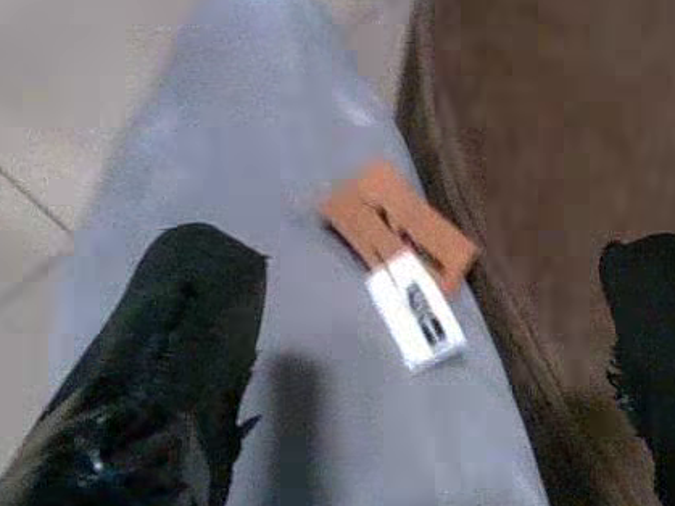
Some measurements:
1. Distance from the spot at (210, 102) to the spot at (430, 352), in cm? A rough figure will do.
Estimated: 13 centimeters.
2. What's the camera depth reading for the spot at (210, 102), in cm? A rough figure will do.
Roughly 23 centimeters.
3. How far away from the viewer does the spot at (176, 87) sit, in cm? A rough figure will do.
The spot at (176, 87) sits about 25 centimeters away.
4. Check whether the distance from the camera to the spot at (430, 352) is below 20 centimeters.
yes
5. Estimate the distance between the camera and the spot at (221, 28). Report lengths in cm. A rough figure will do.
Looks like 25 centimeters.
